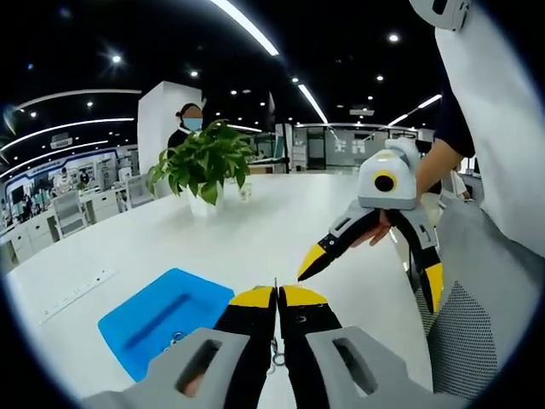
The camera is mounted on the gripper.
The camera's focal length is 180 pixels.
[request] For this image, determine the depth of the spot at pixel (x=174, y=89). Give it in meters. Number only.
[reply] 2.486
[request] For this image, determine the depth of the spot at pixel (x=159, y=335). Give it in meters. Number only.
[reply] 0.154
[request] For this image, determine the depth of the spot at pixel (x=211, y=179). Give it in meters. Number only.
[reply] 0.540
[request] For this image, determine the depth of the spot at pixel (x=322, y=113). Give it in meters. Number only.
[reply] 5.075
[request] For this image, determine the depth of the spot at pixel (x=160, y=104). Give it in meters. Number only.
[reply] 2.349
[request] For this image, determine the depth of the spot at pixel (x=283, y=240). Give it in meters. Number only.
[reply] 0.435
